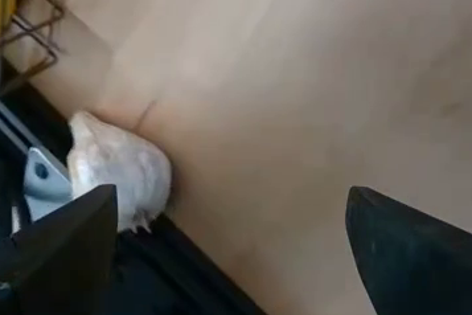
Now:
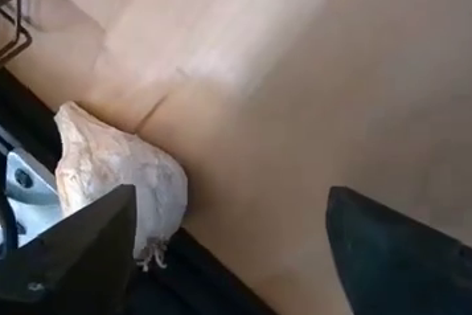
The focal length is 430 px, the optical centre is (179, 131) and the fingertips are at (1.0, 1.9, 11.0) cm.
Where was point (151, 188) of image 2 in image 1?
[142, 167]
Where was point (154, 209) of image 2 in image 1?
[143, 182]
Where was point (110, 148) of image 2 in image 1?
[112, 138]
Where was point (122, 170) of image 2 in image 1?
[121, 151]
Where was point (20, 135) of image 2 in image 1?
[39, 135]
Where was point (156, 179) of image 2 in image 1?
[146, 162]
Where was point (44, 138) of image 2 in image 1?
[59, 138]
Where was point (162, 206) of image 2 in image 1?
[150, 181]
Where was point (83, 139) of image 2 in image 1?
[91, 134]
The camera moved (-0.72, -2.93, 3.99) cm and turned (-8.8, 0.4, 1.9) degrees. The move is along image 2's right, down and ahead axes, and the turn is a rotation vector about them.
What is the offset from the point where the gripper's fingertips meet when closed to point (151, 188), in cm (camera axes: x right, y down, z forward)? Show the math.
Same point in image 1: (142, 167)
Lens distortion: small
Corrected for the turn = (142, 167) rotated by (8.8, -0.4, -1.9) degrees = (139, 102)
Parallax in y = 102 - 188 = -86 px
Pixels from centre = 102 - 131 = -29 px
Depth = (focal length · move down - pixels from centre · move ahead) / parallax = (430 · (-2.93) - (-29) · 3.99) / (-86) = (-1259.9 - (-115.71)) / (-86) = -1144.19 / (-86) = 13.3 cm
Right of the camera = (x - centre x) · depth / focal length = (151 - 179) · 13.3 / 430 = -0.9 cm
Down from the camera = (y - centre y) · depth / focal length = (188 - 131) · 13.3 / 430 = 1.8 cm
Offset = (right, down, depth) - fingertips = (-0.9, 1.8, 13.3) - (1.0, 1.9, 11.0) = (-1.9, -0.1, 2.3) cm
Between the fingers? no
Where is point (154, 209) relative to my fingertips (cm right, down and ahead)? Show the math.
Same point in image 1: (143, 182)
Lens distortion: small
Corrected for the turn = (143, 182) rotated by (8.8, -0.4, -1.9) degrees = (141, 117)
Parallax in y = 117 - 209 = -92 px
Pixels from centre = 117 - 131 = -14 px
Depth = (focal length · move down - pixels from centre · move ahead) / parallax = (430 · (-2.93) - (-14) · 3.99) / (-92) = (-1259.9 - (-55.86)) / (-92) = -1204.04 / (-92) = 13.1 cm
Right of the camera = (x - centre x) · depth / focal length = (154 - 179) · 13.1 / 430 = -0.8 cm
Down from the camera = (y - centre y) · depth / focal length = (209 - 131) · 13.1 / 430 = 2.4 cm
Offset = (right, down, depth) - fingertips = (-0.8, 2.4, 13.1) - (1.0, 1.9, 11.0) = (-1.8, 0.5, 2.1) cm
Between the fingers? no
